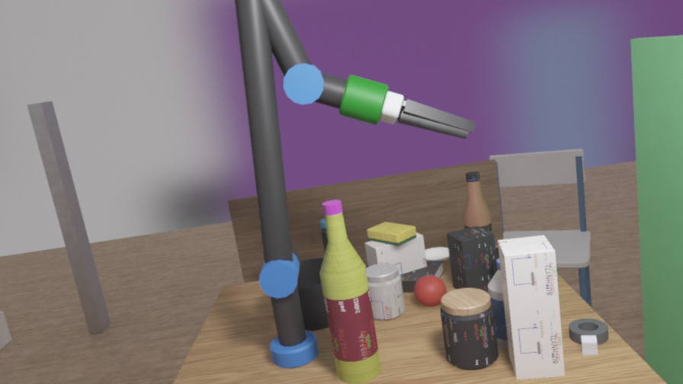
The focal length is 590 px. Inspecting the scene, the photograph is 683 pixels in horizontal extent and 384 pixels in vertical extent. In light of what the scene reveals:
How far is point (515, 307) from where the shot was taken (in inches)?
34.78

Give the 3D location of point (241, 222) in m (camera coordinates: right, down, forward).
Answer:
(-0.302, 0.091, 1.778)

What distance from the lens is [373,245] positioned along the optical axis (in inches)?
52.15

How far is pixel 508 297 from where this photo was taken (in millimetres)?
889

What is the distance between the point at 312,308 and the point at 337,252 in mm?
278

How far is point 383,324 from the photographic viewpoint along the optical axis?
116.5cm

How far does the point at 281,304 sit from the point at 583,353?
0.508 meters

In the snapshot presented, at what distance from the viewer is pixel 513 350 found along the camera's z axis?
0.908 metres

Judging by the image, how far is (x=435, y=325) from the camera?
1.128 m

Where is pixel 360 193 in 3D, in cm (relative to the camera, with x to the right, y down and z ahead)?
(5.6, 0.3, 175.8)

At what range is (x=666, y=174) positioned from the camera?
132.6 cm

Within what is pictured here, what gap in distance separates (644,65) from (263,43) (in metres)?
0.915

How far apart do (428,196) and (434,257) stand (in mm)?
321

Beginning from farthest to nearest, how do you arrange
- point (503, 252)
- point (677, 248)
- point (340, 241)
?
point (677, 248) → point (340, 241) → point (503, 252)

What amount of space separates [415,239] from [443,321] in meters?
0.386

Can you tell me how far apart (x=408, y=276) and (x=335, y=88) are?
0.523 m

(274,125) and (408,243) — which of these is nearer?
(274,125)

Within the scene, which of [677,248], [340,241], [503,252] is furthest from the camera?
[677,248]

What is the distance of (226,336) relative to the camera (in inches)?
48.27

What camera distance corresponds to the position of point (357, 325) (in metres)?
0.951

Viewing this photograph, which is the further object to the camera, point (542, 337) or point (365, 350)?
point (365, 350)

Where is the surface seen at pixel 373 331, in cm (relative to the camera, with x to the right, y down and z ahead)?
(5.4, 23.2, 97.7)
